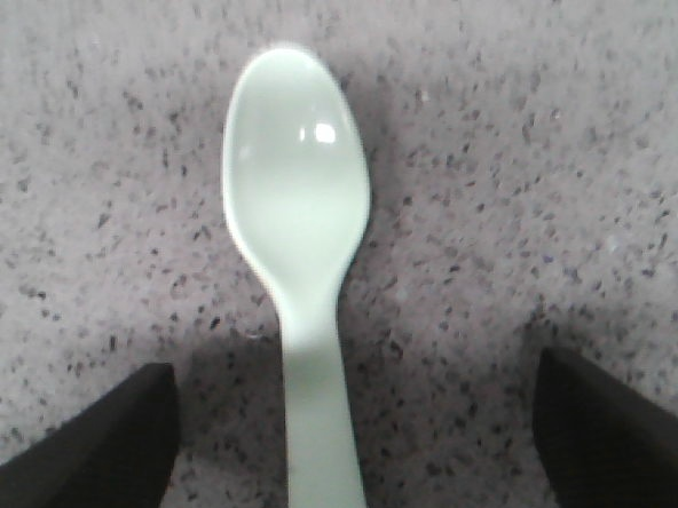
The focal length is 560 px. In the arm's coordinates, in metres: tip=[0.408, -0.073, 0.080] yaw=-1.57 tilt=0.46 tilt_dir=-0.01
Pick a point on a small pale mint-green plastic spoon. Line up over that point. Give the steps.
Small pale mint-green plastic spoon: pixel (293, 166)
Spot straight below the gripper: (354, 386)
Error right in the picture: about -0.014 m
Error up in the picture: about 0.050 m
Picture right, in the arm's axes = (cos(yaw), sin(yaw)) = (cos(-1.57), sin(-1.57)) = (0.001, -1.000)
Picture up, in the arm's axes = (-sin(yaw), cos(yaw)) = (1.000, 0.001)
Move = error right * picture right + error up * picture up = -0.014 * (0.001, -1.000) + 0.050 * (1.000, 0.001) = (0.050, 0.014) m
Goal = tip + move = (0.408, -0.073) + (0.050, 0.014) = (0.458, -0.059) m
Distance to move = sqrt(0.050^2 + 0.014^2) = 0.052 m
Lined up already (within 0.02 m)? 0.052 >= 0.02, so no
